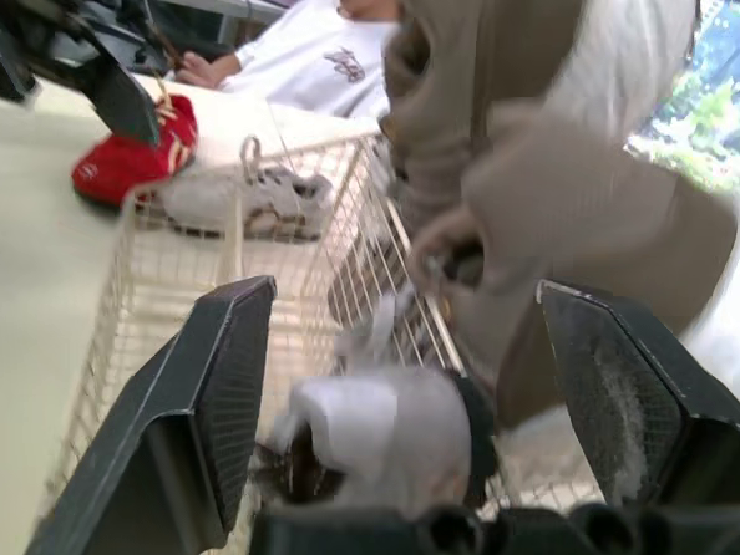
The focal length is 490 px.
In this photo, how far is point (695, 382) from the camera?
6.5 centimetres

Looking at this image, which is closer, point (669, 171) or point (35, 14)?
point (669, 171)

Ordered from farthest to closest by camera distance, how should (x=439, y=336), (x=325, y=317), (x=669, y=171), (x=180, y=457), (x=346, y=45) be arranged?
(x=346, y=45), (x=325, y=317), (x=439, y=336), (x=669, y=171), (x=180, y=457)

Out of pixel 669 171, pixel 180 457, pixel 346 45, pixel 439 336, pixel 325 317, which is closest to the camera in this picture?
pixel 180 457

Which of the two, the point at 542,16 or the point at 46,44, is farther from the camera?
the point at 46,44

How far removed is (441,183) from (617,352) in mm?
158

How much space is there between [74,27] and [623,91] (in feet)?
0.874

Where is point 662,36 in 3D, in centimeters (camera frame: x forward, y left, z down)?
(17.6, -10.6, -8.7)

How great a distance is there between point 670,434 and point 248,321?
6.5 centimetres

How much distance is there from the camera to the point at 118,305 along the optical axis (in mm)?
353

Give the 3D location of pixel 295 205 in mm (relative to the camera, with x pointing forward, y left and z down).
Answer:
(446, 68, -66)

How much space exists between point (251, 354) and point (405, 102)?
0.154m

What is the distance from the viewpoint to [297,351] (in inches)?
14.83

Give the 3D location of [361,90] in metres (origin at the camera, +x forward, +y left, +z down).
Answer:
(0.925, 0.017, -0.355)

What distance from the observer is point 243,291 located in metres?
0.087

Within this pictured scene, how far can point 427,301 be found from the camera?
213 mm

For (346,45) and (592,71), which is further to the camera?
(346,45)

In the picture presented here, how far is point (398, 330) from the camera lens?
0.226 m

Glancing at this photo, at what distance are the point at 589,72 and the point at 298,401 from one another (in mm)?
157

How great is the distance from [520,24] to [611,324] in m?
0.140

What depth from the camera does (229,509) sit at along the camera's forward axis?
0.070 meters

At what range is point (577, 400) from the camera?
0.086 metres

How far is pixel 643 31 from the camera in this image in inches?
6.69
